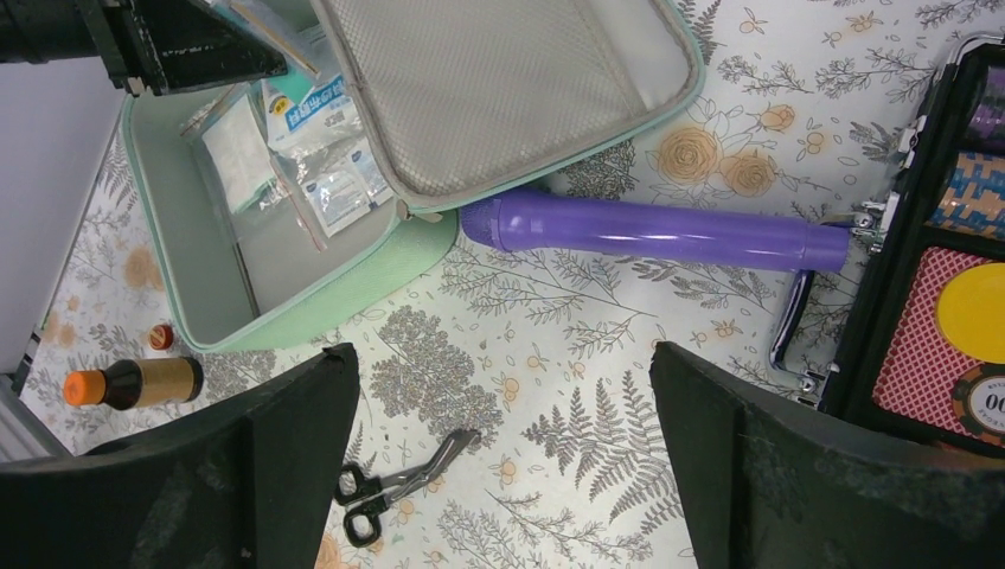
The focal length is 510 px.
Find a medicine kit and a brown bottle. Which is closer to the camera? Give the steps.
Medicine kit: pixel (497, 88), depth ≈ 32.9 cm
Brown bottle: pixel (138, 382), depth ≈ 44.1 cm
Compare the depths: 32.9 < 44.1
Closer: medicine kit
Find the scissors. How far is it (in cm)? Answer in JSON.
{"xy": [416, 477], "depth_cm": 39.8}
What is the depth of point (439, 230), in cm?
37.1
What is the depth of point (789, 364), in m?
0.309
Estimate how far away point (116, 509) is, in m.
0.058
